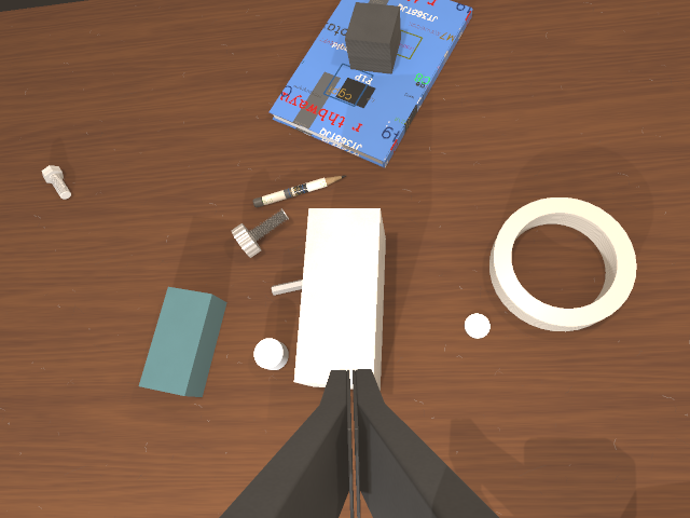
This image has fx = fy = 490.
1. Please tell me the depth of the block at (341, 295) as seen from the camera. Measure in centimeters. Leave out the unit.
34.3
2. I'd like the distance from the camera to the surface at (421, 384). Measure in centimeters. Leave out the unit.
38.1
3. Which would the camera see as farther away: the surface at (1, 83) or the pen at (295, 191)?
surface at (1, 83)
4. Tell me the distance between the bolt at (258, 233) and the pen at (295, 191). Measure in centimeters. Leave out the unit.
5.2
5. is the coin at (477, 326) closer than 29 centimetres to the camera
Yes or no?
no
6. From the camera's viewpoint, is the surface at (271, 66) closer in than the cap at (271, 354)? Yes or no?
no
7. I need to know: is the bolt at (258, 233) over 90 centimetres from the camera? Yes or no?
no
